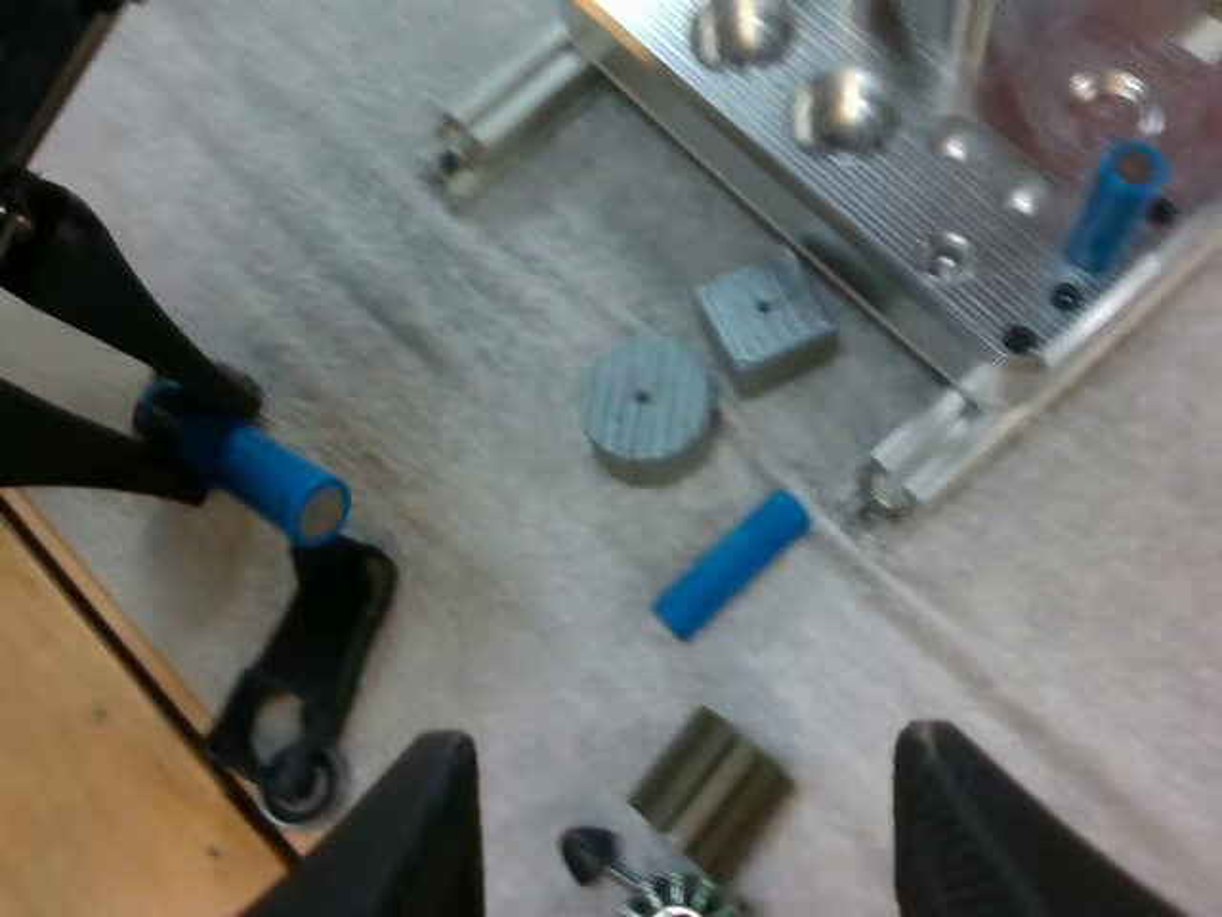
Q: If you flipped this picture across its vertical axis, on which side of the blue cylinder at pixel (732, 564) would the black bracket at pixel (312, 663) be: left or right?
A: Right.
Q: The arm must reach the blue cylinder at pixel (732, 564), starting from the black bracket; which direction across the image is that, left or right?
A: Right.
